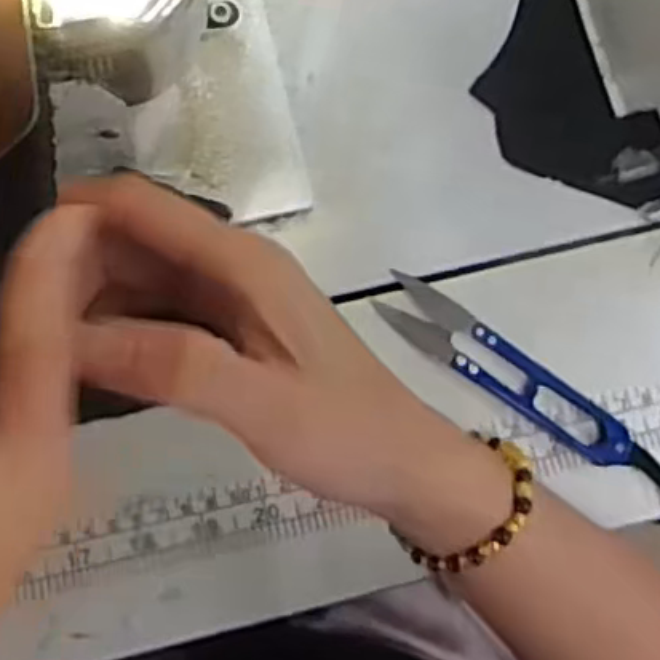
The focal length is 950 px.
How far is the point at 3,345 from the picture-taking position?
191 mm

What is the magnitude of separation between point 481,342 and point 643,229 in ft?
0.316

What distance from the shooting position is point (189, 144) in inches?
15.74

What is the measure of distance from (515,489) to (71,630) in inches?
7.35

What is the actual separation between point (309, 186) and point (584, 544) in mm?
183

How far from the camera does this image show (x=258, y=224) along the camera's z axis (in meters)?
0.411

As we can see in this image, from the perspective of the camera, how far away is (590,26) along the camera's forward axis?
1.497 ft

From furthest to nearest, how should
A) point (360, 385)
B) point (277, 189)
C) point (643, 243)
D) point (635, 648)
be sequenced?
point (643, 243) > point (277, 189) > point (635, 648) > point (360, 385)

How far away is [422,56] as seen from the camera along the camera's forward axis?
0.437 metres

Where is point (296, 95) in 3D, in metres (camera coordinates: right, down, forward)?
(-0.015, -0.107, 0.422)

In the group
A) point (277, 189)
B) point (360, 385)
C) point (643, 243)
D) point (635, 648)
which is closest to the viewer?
point (360, 385)

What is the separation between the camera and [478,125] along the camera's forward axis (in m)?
0.441

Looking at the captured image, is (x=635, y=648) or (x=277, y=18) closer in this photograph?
(x=635, y=648)

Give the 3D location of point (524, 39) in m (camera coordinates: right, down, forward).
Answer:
(0.091, -0.137, 0.446)

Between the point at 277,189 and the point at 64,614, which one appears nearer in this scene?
the point at 64,614

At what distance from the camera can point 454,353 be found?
16.48 inches

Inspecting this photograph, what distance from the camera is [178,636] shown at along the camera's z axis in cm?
38.3

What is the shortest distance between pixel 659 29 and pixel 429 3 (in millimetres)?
103

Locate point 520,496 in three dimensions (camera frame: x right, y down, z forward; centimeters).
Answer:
(5.5, 4.8, 29.2)

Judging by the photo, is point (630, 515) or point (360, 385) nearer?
point (360, 385)

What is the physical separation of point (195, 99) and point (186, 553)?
0.190 meters

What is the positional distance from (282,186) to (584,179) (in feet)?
0.454

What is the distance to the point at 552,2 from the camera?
1.478 feet
